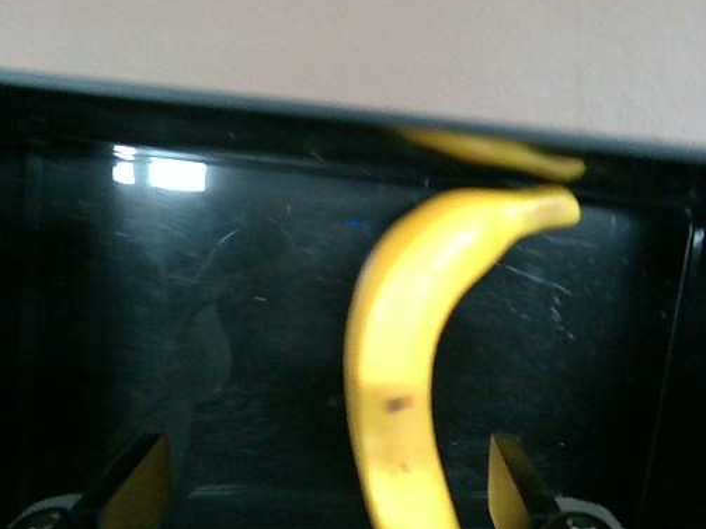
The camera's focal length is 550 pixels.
the banana at pixel (438, 250) distance along gripper axis = 51 mm
the banana at pixel (438, 250) side relative to gripper (left/right) = right
